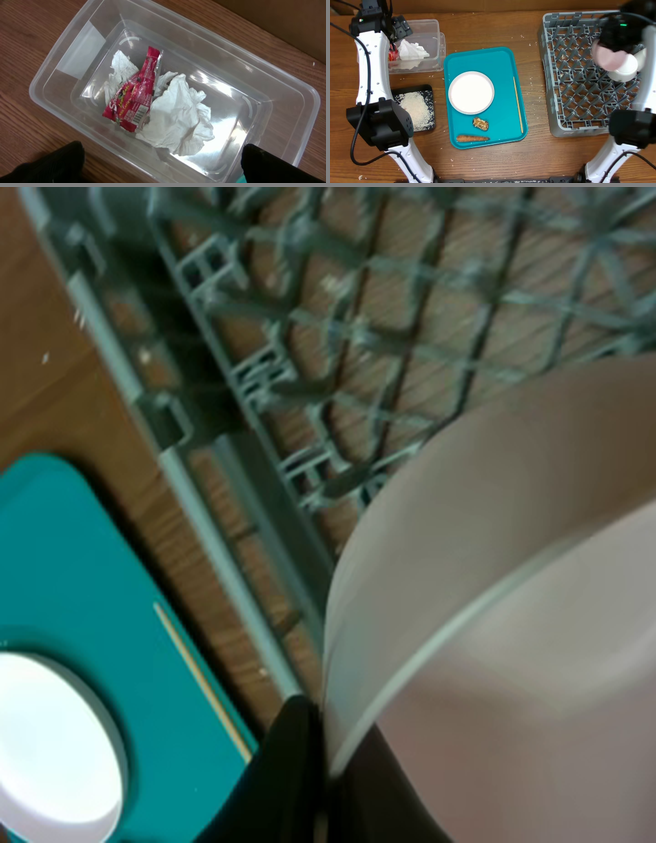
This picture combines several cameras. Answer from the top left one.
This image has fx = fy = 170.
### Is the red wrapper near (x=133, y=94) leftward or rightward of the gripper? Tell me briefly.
The red wrapper near (x=133, y=94)? left.

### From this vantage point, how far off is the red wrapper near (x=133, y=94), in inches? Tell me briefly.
10.5 inches or so.

